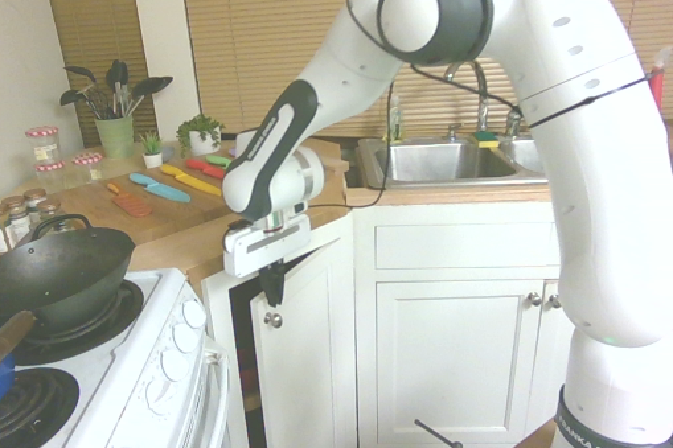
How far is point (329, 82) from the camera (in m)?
0.692
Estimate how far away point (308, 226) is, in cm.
104.8
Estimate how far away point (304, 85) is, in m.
0.705
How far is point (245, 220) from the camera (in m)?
0.952
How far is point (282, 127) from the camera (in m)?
0.732
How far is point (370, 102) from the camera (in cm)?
72.2
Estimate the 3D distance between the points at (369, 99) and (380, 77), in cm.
3.4
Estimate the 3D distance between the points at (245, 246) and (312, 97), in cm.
34.7
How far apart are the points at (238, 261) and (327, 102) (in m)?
0.365
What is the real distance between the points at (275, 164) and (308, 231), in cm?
31.9
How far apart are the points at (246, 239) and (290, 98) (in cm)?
32.0
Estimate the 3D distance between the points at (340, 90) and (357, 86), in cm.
2.3
